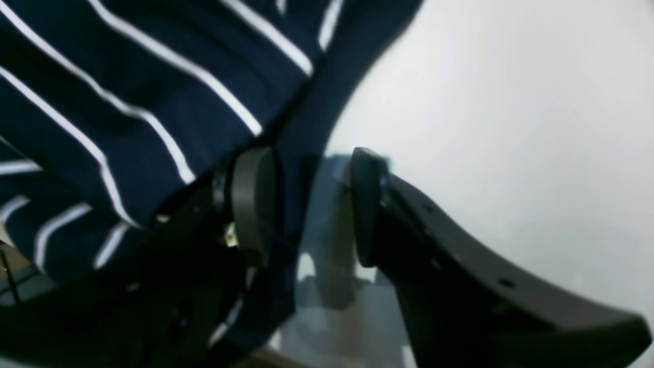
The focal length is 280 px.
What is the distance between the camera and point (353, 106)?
13.2cm

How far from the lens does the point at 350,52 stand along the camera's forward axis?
0.417ft

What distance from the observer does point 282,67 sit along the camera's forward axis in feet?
0.408

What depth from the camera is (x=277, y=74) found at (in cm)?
12.5

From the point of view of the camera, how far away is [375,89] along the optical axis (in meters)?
0.131

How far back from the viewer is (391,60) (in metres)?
0.128

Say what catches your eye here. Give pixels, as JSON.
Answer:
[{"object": "T-shirt", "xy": [127, 101]}]
